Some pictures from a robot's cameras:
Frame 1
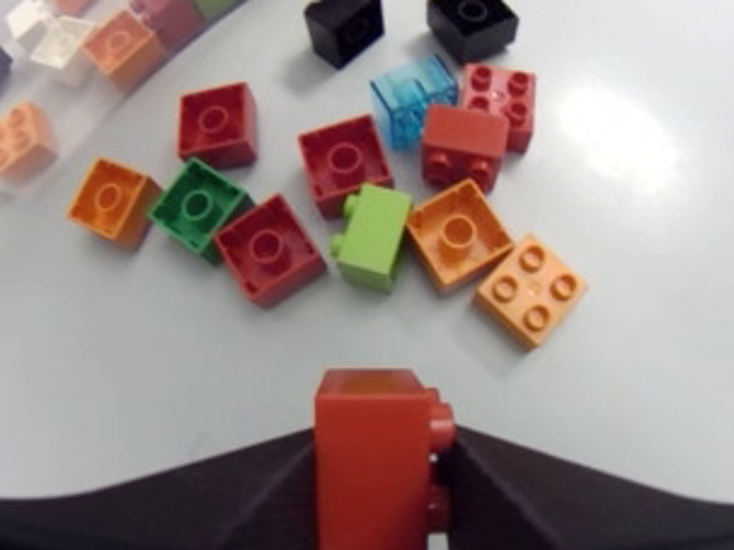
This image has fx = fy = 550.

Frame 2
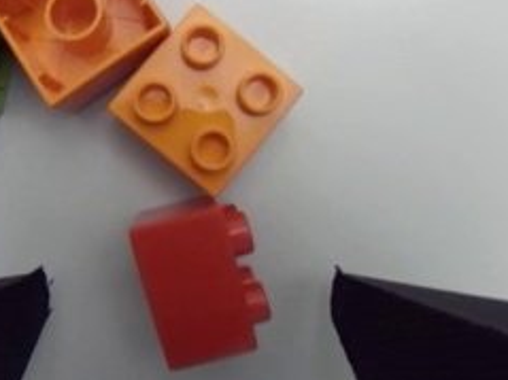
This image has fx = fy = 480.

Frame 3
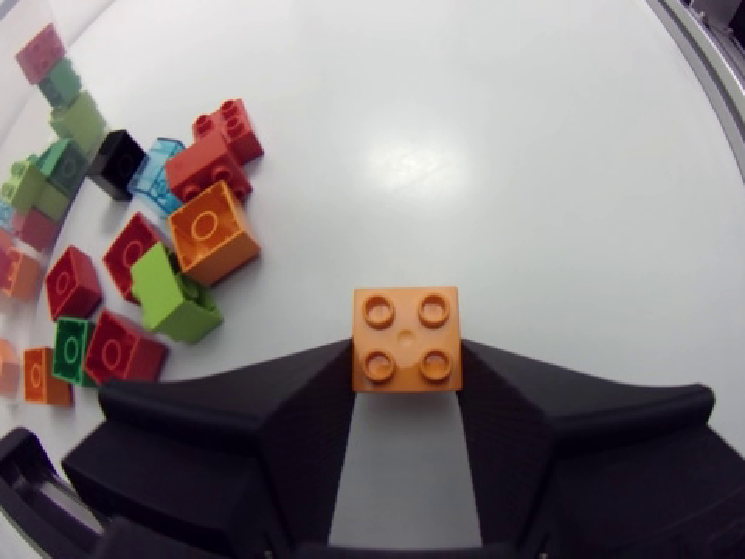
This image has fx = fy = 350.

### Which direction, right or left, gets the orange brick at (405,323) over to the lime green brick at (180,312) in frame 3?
Left

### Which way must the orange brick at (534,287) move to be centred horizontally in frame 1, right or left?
Left

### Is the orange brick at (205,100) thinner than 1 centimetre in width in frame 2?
No

